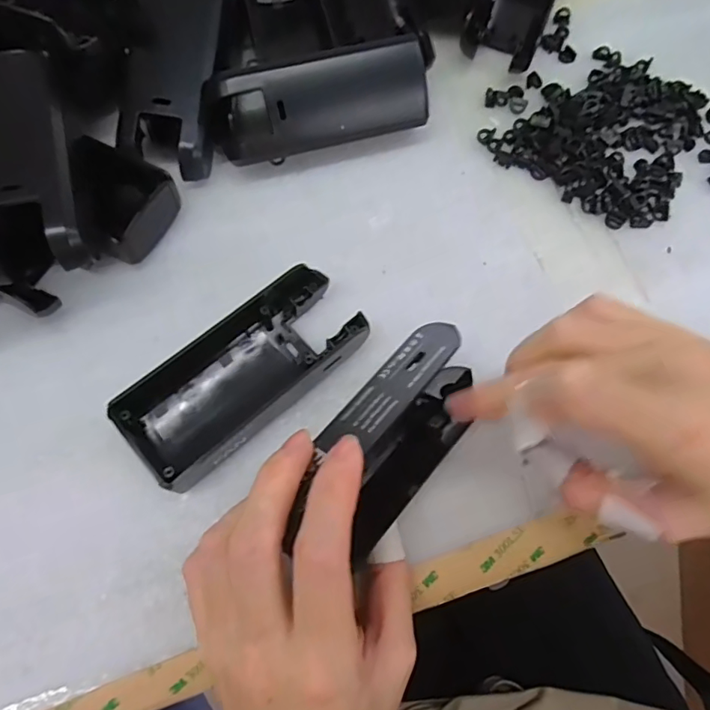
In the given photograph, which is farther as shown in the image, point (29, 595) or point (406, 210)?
point (406, 210)

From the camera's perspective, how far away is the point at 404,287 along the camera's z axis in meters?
0.262

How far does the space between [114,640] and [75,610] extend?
0.020m

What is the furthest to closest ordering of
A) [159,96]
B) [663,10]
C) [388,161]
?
1. [663,10]
2. [388,161]
3. [159,96]

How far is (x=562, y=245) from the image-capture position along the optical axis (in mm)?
271

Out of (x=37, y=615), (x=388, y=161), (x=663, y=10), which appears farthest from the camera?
(x=663, y=10)

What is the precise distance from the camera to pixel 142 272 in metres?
0.258

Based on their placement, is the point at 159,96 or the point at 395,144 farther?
the point at 395,144

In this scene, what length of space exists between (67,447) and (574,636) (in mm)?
404

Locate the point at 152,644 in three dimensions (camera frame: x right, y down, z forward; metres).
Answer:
(-0.080, 0.114, 0.203)

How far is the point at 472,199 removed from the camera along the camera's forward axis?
10.99 inches

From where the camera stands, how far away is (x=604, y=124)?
0.292m

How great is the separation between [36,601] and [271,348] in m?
0.140

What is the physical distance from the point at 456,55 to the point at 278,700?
0.340m

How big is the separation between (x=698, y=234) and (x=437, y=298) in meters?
0.146

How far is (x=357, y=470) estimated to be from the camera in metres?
0.174

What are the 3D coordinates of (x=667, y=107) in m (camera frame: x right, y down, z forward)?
(0.180, -0.143, 0.299)

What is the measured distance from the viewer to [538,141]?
11.31 inches

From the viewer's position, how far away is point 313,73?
9.84 inches

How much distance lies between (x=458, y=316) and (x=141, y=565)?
180 millimetres

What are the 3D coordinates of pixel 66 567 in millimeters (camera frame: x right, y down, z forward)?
(-118, 86, 211)

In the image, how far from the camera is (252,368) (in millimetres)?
241
